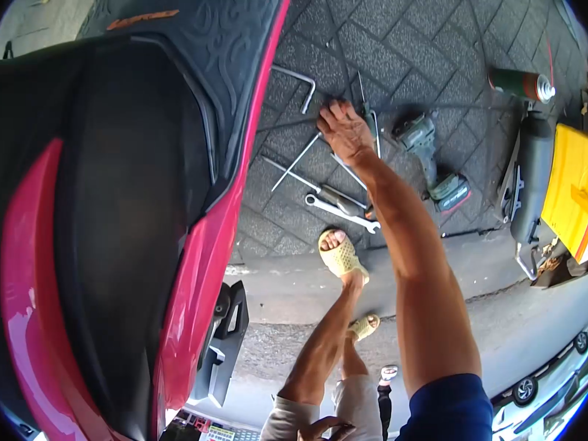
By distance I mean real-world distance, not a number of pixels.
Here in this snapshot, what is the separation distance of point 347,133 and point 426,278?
31.2cm

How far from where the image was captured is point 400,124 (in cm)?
46.9

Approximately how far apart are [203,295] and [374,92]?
51.8 centimetres

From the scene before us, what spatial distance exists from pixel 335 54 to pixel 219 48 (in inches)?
13.38

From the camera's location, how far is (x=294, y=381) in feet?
1.23

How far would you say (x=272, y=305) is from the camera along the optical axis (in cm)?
104.9

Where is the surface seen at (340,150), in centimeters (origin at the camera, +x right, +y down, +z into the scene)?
(9.3, -14.0, 43.2)

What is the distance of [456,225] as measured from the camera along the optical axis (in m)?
0.58

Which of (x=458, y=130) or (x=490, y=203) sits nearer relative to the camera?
(x=458, y=130)

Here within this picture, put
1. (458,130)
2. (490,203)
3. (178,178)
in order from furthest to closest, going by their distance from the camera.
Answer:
(490,203) → (458,130) → (178,178)

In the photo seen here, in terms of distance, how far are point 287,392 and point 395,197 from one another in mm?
404

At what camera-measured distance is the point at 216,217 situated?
224 mm

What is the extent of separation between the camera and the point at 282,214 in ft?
2.14

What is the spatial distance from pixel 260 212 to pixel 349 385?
583 mm

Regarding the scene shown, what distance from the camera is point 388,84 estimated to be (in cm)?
42.2

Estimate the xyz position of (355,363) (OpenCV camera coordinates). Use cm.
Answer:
(24.4, 56.8, 74.5)

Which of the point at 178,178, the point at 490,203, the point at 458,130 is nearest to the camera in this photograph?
the point at 178,178

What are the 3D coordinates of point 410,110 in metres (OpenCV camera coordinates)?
(0.283, -0.261, 0.448)

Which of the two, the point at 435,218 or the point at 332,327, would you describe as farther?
the point at 435,218

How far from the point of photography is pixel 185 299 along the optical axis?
195mm

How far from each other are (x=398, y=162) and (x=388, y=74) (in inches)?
8.80

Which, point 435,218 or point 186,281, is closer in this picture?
point 186,281

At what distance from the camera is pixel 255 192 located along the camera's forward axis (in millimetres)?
626
